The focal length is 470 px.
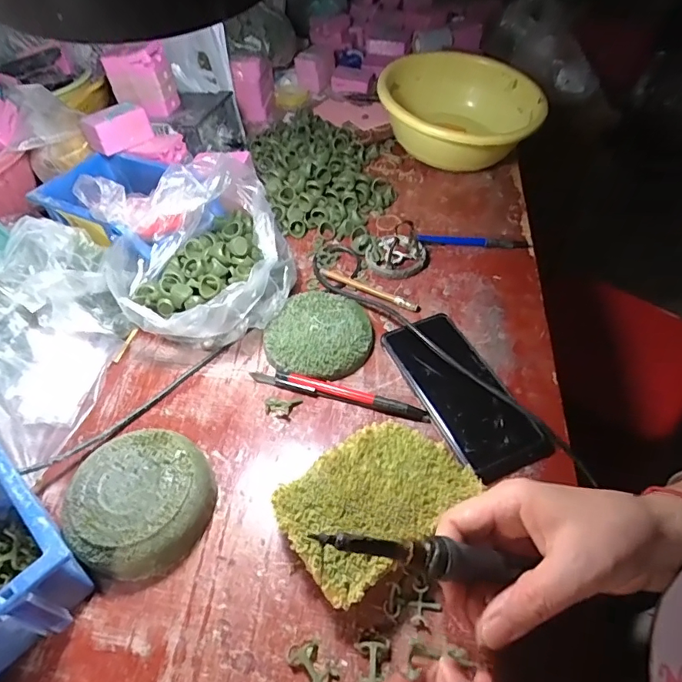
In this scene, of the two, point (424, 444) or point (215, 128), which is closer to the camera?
point (424, 444)

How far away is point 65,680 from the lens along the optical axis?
30.3 cm

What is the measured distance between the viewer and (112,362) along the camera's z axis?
18.42 inches

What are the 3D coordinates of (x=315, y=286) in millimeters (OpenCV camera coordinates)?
(-29, -61, 535)

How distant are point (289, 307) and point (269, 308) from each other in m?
0.025

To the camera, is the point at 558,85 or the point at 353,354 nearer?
the point at 353,354

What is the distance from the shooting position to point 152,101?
0.635 meters

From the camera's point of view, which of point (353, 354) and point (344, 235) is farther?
point (344, 235)

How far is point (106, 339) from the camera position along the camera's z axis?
1.561 feet

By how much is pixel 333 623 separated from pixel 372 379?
8.02 inches

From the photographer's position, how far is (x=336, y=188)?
63.1 cm

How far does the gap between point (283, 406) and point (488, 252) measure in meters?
0.314

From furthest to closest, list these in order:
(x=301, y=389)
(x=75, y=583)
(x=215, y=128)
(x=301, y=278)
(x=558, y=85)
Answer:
(x=558, y=85), (x=215, y=128), (x=301, y=278), (x=301, y=389), (x=75, y=583)

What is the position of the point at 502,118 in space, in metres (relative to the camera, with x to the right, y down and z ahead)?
(0.255, -0.353, 0.747)

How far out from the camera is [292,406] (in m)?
0.431

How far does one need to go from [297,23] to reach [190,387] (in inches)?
35.38

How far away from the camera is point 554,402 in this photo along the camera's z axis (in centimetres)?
42.7

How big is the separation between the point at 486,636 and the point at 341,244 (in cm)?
43.9

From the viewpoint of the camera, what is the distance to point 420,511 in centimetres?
32.3

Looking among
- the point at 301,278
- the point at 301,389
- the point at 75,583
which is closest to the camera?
the point at 75,583

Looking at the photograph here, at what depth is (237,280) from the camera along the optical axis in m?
0.486

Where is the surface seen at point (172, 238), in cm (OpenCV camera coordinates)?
(-18.4, -11.2, 51.3)

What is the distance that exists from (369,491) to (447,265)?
1.024ft
